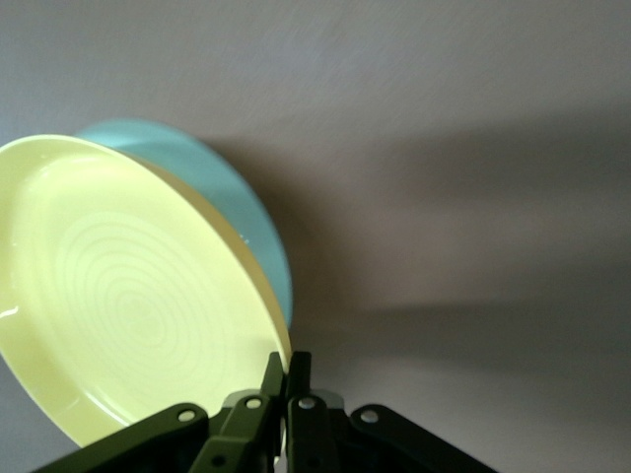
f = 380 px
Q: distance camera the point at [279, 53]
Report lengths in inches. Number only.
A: 6.5
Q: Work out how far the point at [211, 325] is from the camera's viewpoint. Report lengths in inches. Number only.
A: 6.8
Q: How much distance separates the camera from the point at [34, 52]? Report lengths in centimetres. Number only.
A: 20.4
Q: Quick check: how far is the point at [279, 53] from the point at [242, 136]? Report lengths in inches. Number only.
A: 1.6
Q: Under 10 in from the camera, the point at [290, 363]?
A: Yes
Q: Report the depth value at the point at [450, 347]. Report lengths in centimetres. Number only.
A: 18.6
